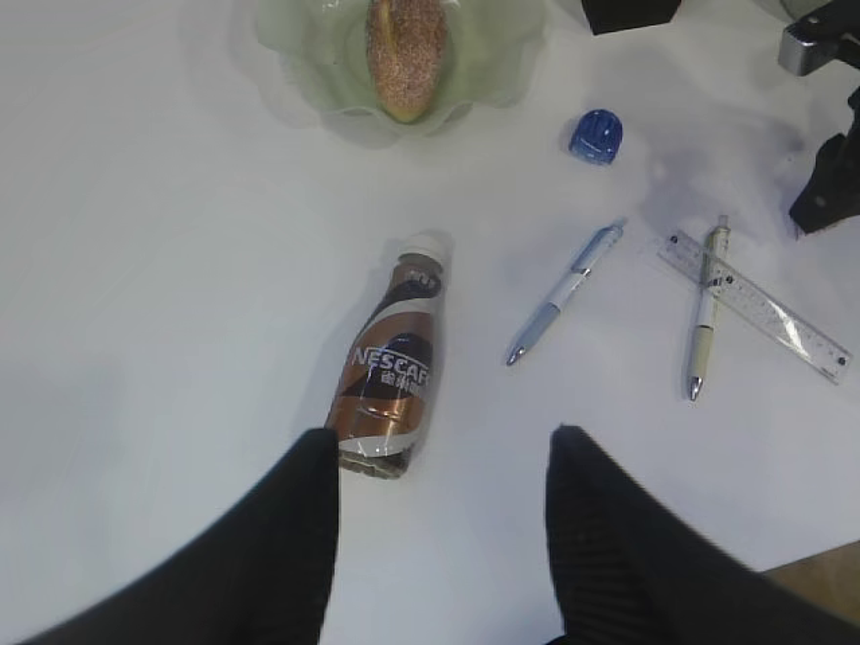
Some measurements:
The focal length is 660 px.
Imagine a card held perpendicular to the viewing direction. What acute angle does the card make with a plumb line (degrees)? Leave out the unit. 73
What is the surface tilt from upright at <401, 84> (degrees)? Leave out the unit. 47
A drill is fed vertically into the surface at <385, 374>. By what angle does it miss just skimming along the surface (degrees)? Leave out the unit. 86
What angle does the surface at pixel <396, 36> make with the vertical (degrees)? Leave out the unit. 69
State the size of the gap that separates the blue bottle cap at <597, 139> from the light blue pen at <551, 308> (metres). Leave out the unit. 0.052
